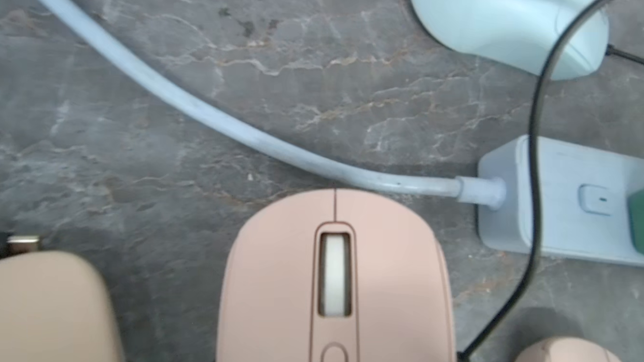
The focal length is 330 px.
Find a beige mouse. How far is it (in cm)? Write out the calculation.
Position in the image: (337, 332)
Edges: (218, 328), (453, 328)
Size in pixels = 453 - 218 = 235 px
Real size ~ 5.4 cm
Distance from the camera = focal length * real size / size in pixels = 330 * 5.4 / 235 = 7.6 cm
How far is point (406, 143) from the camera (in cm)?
14.9
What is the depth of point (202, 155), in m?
0.125
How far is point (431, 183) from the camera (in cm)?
13.4
